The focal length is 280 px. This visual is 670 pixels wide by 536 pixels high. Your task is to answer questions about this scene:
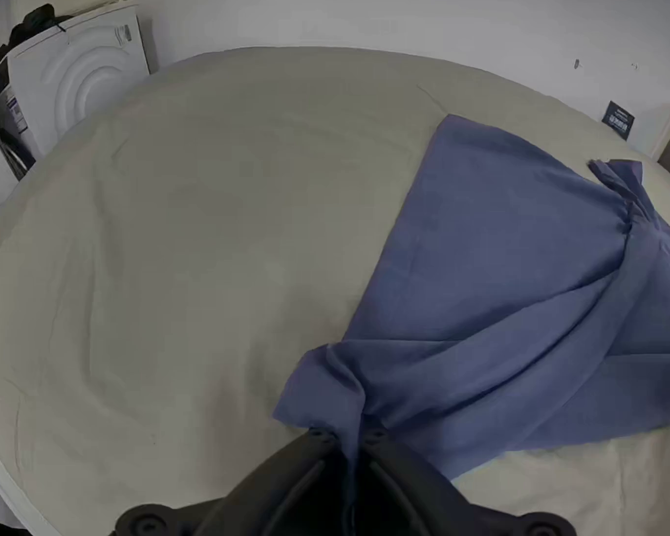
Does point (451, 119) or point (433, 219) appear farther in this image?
point (451, 119)

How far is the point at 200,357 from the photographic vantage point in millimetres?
115

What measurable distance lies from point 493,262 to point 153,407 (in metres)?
0.203

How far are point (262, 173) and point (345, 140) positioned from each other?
84 millimetres

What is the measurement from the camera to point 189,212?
0.178 meters

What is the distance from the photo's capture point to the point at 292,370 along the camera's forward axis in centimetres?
11.2

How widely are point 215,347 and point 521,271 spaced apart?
0.182 meters

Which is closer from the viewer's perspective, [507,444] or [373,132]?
[507,444]

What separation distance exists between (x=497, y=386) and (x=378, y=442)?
0.078 meters

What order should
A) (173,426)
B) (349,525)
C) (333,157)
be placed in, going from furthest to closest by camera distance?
(333,157)
(173,426)
(349,525)

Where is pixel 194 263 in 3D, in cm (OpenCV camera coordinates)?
(-8.2, -0.5, 14.9)

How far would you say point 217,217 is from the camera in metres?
0.173

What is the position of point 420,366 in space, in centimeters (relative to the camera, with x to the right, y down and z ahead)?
(3.9, 4.5, 11.7)

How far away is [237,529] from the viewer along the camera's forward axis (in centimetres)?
3.9

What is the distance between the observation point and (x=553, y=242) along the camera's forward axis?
0.168m

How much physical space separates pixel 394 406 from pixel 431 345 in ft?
0.112

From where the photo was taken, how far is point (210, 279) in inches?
5.61

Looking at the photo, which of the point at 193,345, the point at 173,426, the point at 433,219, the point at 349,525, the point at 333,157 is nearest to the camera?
the point at 349,525

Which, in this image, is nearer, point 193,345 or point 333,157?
point 193,345

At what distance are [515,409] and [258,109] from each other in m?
0.370

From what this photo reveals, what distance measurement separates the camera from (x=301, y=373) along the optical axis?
0.111 meters

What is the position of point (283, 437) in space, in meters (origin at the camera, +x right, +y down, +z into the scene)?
(-0.022, 0.067, 0.095)

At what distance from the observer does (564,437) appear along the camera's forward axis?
0.322 ft
